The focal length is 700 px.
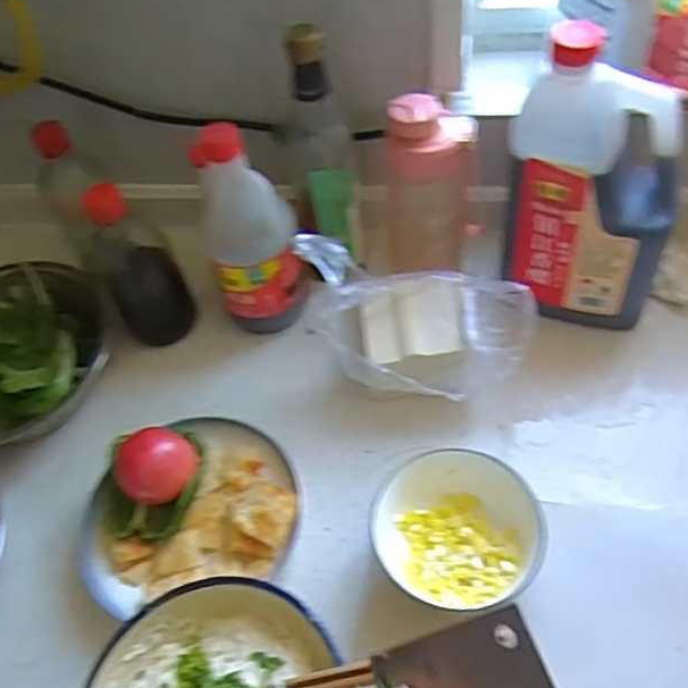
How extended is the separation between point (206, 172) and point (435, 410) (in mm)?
294

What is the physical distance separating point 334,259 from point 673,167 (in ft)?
0.921

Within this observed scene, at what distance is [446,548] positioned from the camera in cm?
52.7

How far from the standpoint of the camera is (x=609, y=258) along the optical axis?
1.967 ft

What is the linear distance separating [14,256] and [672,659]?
2.667ft

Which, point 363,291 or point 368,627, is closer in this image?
point 368,627

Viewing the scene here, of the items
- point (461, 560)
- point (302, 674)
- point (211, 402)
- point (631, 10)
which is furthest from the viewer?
point (211, 402)

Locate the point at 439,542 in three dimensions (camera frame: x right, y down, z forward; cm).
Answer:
(7.3, 15.0, 53.4)

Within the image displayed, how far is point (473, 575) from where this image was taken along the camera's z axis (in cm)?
51.3

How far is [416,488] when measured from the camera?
56.2 cm

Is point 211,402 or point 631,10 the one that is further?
point 211,402

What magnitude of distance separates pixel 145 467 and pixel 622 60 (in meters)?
0.518

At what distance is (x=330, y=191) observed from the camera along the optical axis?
0.647 m

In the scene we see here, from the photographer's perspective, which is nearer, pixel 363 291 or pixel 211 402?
pixel 363 291

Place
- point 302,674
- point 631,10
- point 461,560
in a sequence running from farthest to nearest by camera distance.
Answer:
point 631,10 → point 461,560 → point 302,674

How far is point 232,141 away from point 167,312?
201 millimetres

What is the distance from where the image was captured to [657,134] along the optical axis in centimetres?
54.3

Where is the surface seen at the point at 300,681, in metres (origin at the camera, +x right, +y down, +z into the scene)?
(-0.029, 0.220, 0.460)

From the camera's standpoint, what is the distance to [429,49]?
621 millimetres

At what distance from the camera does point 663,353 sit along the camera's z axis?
684 millimetres

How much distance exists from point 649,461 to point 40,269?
0.612 meters

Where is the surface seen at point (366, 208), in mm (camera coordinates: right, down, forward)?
(23, -143, 741)

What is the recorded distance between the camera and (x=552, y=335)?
0.722 meters
